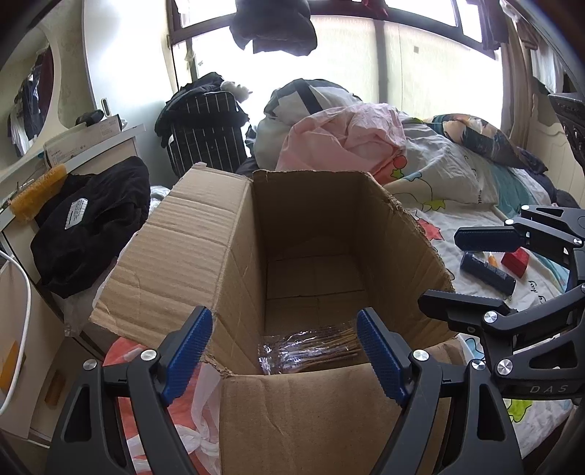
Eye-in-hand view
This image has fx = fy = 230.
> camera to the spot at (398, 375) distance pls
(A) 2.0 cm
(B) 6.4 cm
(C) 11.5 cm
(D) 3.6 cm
(B)
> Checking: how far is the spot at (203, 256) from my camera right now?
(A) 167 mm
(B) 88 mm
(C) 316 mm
(A)
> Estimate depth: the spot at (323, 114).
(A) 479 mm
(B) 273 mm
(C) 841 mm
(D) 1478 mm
(A)
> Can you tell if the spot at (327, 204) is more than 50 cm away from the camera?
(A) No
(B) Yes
(A)
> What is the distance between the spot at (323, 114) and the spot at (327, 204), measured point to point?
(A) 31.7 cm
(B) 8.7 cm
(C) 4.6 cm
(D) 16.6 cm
(A)
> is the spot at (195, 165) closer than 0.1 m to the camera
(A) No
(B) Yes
(A)
